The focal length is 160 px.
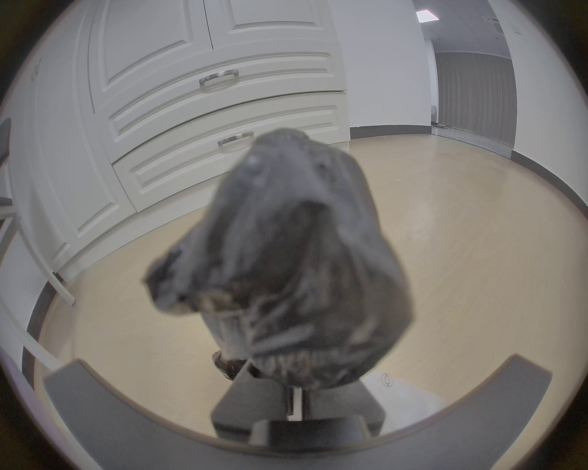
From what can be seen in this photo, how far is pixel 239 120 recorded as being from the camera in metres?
0.378

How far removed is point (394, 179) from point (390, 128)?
1.227 meters

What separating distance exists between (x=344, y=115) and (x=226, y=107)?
0.392 m

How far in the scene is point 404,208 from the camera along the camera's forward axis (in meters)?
0.279

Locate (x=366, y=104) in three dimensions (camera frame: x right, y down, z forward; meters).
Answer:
(0.562, -1.018, 0.946)

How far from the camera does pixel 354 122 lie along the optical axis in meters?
1.008

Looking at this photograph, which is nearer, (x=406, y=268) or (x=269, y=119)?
(x=406, y=268)

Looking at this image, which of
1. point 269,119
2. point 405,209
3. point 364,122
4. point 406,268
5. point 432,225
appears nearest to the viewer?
point 406,268

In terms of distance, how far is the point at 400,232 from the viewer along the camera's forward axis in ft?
0.753

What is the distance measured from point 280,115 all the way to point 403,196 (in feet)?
1.343

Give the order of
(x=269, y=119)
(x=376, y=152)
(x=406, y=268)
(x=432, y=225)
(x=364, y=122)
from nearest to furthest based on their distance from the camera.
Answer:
(x=406, y=268) → (x=432, y=225) → (x=269, y=119) → (x=376, y=152) → (x=364, y=122)

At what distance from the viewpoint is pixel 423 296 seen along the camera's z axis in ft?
0.468

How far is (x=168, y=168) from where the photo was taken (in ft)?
1.225

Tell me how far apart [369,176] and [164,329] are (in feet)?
1.903

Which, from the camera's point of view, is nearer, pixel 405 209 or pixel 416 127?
pixel 405 209

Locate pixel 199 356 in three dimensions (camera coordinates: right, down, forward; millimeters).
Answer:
(-106, 136, 134)

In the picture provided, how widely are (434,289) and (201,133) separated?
0.595 metres

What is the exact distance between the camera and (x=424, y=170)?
42.1 cm

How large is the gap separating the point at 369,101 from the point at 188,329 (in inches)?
62.12

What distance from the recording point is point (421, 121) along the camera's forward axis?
3.846 feet

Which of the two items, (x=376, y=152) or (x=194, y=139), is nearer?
(x=194, y=139)

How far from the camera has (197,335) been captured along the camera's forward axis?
15.6 cm

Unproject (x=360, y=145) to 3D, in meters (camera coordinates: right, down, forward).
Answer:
(0.408, -0.552, 0.849)
